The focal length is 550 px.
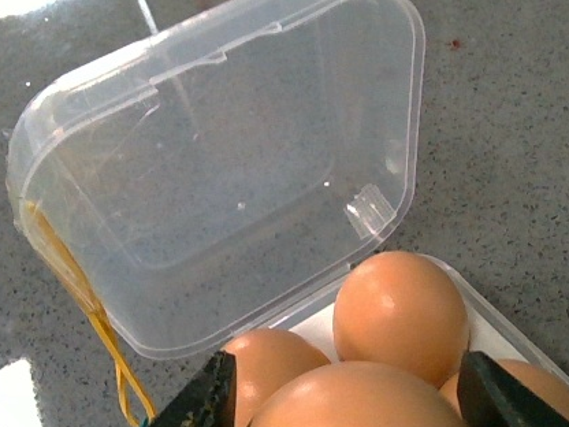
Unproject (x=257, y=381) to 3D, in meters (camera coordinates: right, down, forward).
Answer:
(-0.007, 0.043, 0.138)

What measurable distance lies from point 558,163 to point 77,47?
0.388 metres

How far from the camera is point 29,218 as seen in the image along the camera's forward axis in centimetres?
11.0

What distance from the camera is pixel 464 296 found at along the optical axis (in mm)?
169

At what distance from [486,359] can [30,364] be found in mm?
207

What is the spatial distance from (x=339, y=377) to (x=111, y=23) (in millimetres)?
469

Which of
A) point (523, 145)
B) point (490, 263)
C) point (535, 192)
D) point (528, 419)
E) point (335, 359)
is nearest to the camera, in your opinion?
point (528, 419)

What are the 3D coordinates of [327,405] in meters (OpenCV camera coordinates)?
(0.007, 0.029, 0.081)

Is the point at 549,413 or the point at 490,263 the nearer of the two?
the point at 549,413

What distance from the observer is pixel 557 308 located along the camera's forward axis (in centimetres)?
19.8

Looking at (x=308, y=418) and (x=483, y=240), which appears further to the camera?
(x=483, y=240)

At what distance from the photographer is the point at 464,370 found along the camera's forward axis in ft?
0.295

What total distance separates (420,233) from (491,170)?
51 millimetres

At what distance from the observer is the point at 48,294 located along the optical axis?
0.859 ft

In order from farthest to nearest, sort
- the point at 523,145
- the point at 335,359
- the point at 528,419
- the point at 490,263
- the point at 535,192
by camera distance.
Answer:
the point at 523,145 → the point at 535,192 → the point at 490,263 → the point at 335,359 → the point at 528,419

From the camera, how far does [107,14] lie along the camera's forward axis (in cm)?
50.3

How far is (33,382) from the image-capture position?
22.6cm

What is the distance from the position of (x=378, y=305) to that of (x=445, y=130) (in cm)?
16.1

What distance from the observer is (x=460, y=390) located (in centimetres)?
9.2

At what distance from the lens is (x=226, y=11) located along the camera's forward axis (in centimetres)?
12.1

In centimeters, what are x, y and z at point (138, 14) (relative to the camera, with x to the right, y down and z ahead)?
(-12.7, -17.3, 48.5)

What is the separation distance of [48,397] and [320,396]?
0.176 meters
